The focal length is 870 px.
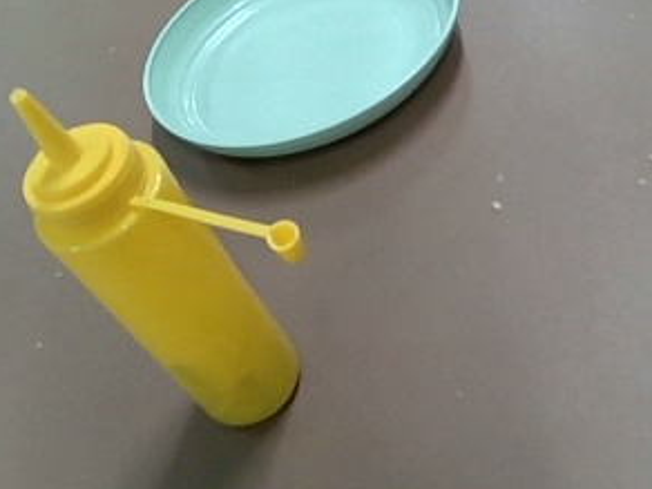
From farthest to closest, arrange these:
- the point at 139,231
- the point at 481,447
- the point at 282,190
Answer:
the point at 282,190 > the point at 481,447 > the point at 139,231

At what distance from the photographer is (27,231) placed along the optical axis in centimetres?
51.7

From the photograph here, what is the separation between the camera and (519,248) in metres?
0.392

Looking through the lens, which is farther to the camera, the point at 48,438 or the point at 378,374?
the point at 48,438

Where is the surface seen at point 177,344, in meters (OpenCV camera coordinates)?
(-0.054, 0.036, 0.322)

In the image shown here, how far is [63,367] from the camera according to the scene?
438 millimetres

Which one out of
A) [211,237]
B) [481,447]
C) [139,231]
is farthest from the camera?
[481,447]

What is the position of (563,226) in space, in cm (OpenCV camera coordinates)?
(11.0, -0.8, 39.2)

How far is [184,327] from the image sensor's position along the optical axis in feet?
1.030

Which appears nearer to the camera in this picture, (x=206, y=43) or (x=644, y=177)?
(x=644, y=177)

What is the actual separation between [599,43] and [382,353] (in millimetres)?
217

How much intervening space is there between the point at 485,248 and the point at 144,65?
302mm

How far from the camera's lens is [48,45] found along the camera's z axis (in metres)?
0.651

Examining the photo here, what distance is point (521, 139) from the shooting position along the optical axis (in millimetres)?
434

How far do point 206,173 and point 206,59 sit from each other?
10.0 centimetres

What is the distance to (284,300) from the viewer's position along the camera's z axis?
0.418m

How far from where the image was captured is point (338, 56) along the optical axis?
1.700 feet

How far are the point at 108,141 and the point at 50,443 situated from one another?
0.194 metres

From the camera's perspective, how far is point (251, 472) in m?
0.365

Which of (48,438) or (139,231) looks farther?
(48,438)

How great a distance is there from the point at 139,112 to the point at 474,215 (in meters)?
0.250

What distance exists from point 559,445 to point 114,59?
0.421m

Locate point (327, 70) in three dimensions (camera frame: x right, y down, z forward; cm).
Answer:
(0.1, -10.4, 51.4)
